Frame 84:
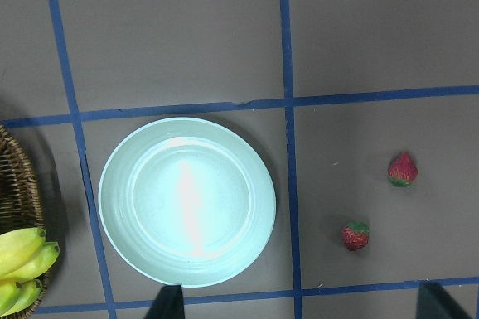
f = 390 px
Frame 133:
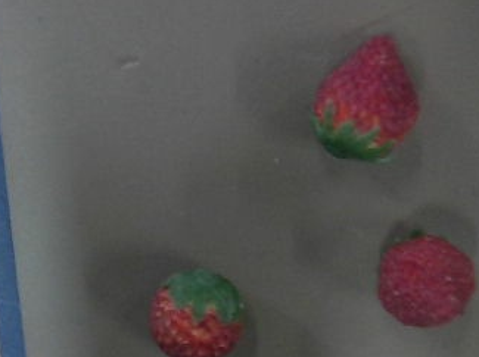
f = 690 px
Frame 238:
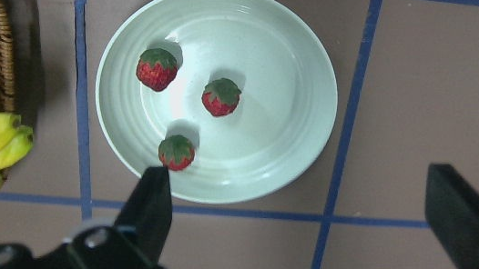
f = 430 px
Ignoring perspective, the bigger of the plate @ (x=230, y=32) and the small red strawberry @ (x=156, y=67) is the plate.
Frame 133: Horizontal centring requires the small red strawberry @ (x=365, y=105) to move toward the left.
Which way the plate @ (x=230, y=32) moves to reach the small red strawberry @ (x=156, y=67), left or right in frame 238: left.
